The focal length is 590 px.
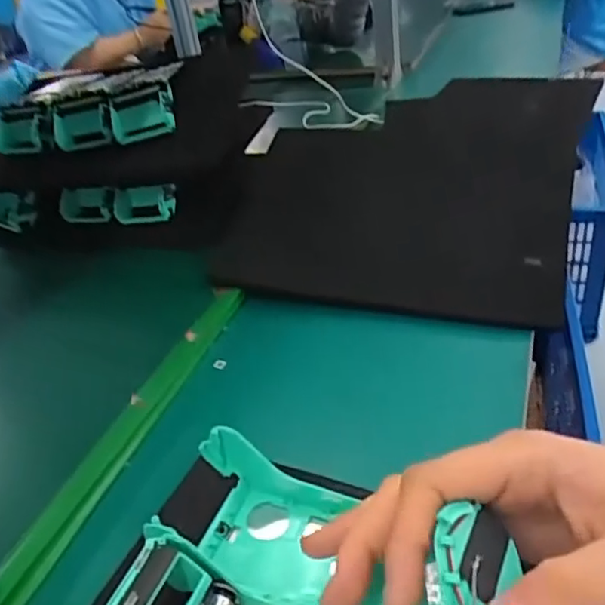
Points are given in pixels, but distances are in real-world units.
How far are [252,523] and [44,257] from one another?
0.55 metres

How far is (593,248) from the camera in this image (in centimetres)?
143.2

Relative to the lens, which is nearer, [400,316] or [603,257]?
[400,316]

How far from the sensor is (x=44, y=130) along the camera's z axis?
0.68m

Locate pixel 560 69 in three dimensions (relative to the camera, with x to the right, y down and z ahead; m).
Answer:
(0.879, -0.797, 2.018)

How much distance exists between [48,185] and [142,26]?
872 millimetres

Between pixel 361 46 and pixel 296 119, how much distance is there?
1.800 ft

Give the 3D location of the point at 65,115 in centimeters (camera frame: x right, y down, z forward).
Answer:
(-27.1, -21.4, 67.6)

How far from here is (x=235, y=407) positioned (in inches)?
20.90

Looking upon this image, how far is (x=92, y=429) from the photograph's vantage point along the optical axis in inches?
48.27

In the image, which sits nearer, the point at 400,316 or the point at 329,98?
the point at 400,316

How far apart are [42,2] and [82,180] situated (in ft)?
3.10

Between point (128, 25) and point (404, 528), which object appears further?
point (128, 25)

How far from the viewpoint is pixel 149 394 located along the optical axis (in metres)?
0.50

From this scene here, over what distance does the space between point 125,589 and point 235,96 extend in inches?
36.03

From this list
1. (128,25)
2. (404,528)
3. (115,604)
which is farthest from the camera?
(128,25)

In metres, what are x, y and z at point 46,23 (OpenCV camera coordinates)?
(-0.598, -0.652, 1.380)

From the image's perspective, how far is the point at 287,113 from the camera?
104.1 centimetres

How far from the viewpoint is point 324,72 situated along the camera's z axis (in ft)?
4.18

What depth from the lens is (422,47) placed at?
1.31 m

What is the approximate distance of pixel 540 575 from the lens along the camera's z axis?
0.19 m

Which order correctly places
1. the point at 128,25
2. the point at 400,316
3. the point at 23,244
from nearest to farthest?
1. the point at 400,316
2. the point at 23,244
3. the point at 128,25

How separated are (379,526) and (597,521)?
7.8 cm
